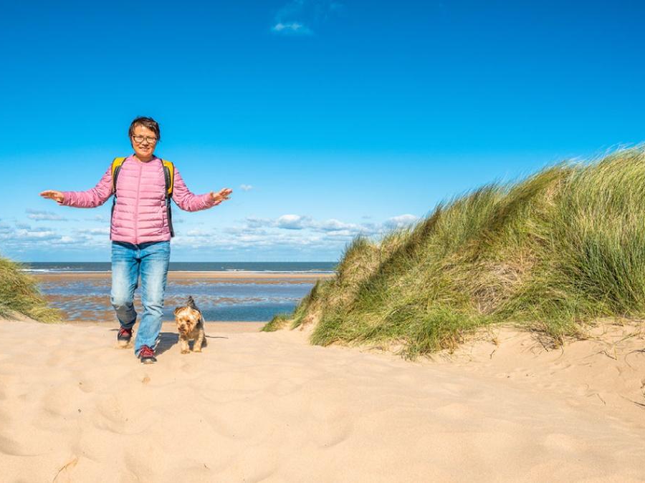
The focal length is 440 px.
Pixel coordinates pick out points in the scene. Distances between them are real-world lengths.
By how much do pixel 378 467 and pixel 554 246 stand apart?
4.36 meters

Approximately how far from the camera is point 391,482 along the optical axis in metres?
2.41

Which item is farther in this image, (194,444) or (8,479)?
(194,444)

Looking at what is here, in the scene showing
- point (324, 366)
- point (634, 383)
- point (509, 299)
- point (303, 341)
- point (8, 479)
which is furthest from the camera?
point (303, 341)

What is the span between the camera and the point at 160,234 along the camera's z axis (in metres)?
4.32

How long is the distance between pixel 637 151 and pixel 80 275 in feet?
146

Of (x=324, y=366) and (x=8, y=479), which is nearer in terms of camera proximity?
(x=8, y=479)

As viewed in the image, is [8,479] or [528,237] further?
[528,237]

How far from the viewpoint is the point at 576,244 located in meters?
5.53

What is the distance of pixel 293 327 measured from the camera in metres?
10.5

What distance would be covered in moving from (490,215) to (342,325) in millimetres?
2794

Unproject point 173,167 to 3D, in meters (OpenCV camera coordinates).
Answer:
(-1.59, -0.78, 4.58)

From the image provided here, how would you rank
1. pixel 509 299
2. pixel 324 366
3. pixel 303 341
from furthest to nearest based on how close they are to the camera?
pixel 303 341 > pixel 509 299 > pixel 324 366

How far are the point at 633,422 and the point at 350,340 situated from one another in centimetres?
355

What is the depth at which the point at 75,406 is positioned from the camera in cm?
316

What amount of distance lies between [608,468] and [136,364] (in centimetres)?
368

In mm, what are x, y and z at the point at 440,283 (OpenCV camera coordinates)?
(1625, 577, 6188)

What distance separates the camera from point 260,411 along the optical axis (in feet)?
10.4

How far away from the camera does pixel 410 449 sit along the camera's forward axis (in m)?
2.67

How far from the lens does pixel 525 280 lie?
18.5 feet

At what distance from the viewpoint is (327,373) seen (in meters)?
4.02

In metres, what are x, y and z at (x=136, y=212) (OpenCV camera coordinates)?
(-1.86, -0.29, 4.29)

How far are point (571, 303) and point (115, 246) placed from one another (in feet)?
15.9
